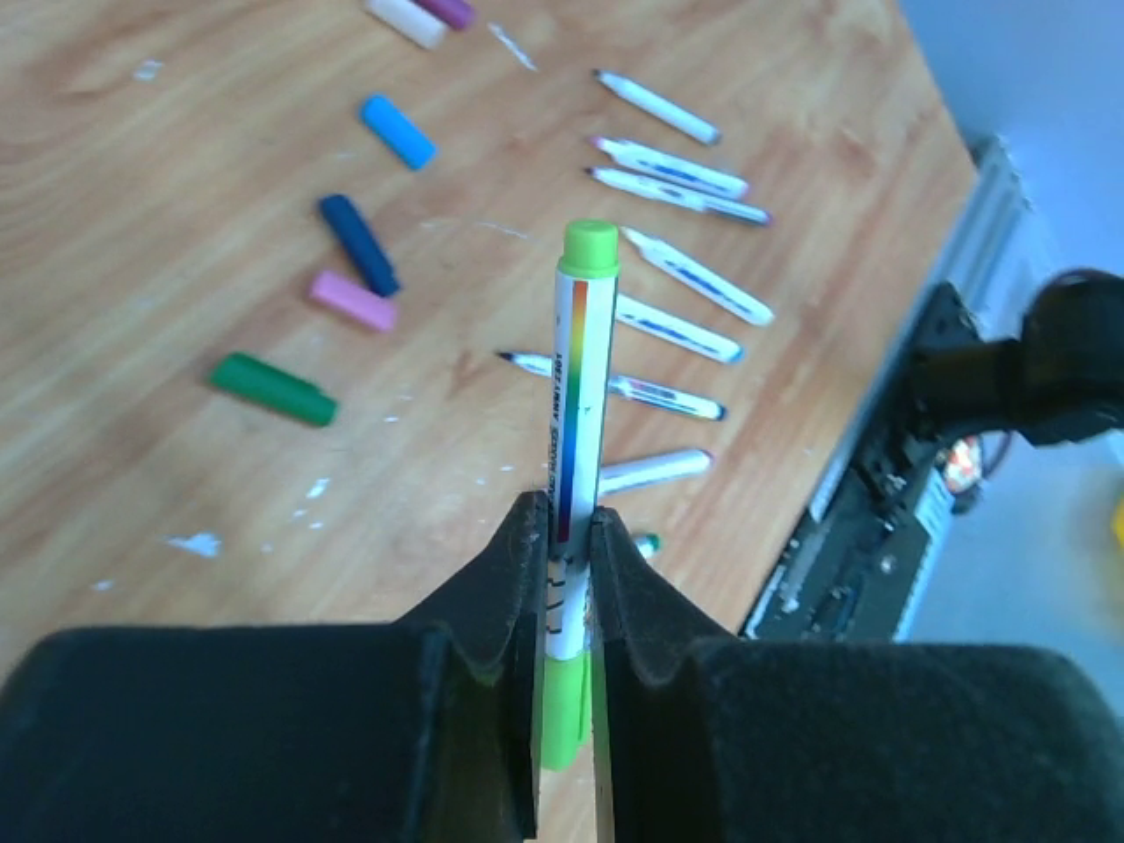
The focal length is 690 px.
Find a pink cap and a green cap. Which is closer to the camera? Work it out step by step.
Pink cap: pixel (334, 288), depth ≈ 24.8 cm
Green cap: pixel (590, 237), depth ≈ 11.0 cm
Depths: 11.0 < 24.8
Answer: green cap
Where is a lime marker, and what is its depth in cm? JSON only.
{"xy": [587, 273], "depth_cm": 11.2}
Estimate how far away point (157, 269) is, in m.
0.23
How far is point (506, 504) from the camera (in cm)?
29.3
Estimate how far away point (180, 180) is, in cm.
23.1
